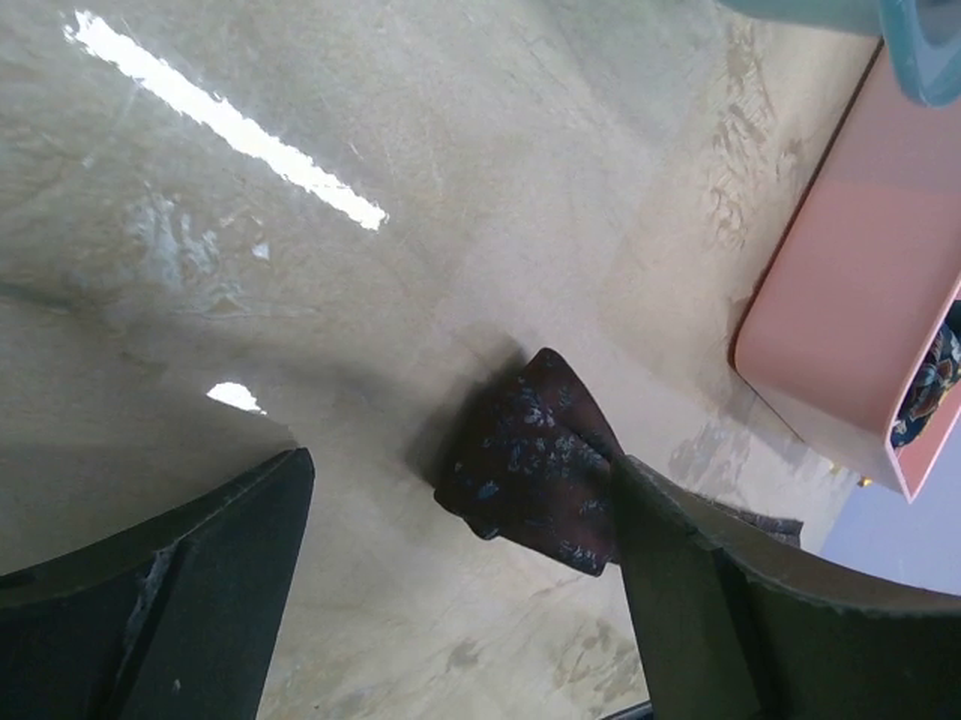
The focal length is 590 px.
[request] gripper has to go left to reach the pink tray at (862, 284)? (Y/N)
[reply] N
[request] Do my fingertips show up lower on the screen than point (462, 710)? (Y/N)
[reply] N
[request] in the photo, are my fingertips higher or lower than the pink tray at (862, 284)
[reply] lower
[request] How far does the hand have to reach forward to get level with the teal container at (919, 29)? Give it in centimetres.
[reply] 5.8 centimetres
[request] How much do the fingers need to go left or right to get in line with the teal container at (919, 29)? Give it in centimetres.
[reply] right 10.2 centimetres
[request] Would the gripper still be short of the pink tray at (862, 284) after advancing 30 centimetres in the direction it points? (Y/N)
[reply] N
